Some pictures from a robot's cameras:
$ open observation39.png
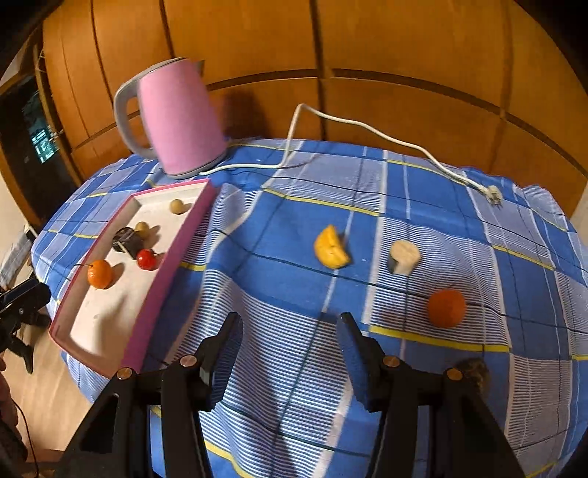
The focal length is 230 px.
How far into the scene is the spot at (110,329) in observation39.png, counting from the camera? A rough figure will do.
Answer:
about 19 cm
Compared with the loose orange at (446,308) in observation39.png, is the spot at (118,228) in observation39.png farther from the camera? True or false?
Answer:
true
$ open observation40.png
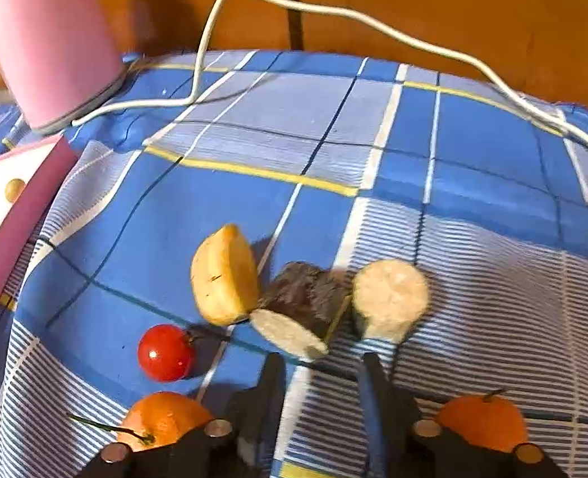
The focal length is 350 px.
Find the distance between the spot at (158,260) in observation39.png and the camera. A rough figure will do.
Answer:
about 25 cm
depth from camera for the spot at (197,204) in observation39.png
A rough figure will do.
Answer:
about 28 cm
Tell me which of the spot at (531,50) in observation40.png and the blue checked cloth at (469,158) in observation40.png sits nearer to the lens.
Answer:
the blue checked cloth at (469,158) in observation40.png
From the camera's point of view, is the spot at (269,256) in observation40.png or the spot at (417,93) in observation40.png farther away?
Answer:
the spot at (417,93) in observation40.png
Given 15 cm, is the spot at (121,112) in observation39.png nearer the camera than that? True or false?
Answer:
false
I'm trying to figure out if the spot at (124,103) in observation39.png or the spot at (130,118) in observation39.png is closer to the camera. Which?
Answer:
the spot at (124,103) in observation39.png
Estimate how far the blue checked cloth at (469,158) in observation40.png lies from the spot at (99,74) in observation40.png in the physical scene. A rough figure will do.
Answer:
about 38 cm
